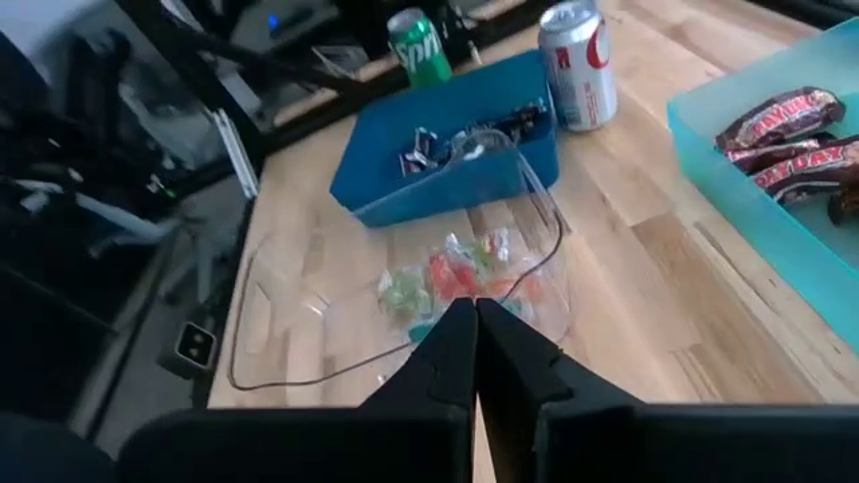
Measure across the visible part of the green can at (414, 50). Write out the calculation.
True size ≈ 6.2 cm
Edges: (399, 58), (439, 38)
Size in the image = √((439 − 399)² + (58 − 38)²) = 45 px
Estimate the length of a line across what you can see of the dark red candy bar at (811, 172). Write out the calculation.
True size ≈ 2.9 cm
Edges: (804, 153), (818, 191)
Size in the image = √((818 − 804)² + (191 − 153)²) = 40 px
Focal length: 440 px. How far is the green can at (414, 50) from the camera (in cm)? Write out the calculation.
Depth = focal length × true size ÷ size in the image = 440 × 6.2 ÷ 45 = 60.6 cm
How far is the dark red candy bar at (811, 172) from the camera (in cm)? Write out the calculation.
Depth = focal length × true size ÷ size in the image = 440 × 2.9 ÷ 40 = 31.9 cm
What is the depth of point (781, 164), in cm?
31.5
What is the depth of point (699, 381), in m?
0.28
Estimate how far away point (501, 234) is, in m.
0.44
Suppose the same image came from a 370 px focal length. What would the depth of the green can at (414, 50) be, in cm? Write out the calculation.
Depth = focal length × true size ÷ size in the image = 370 × 6.2 ÷ 45 = 51.0 cm
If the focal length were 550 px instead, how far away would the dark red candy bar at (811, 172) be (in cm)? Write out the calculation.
Depth = focal length × true size ÷ size in the image = 550 × 2.9 ÷ 40 = 39.9 cm
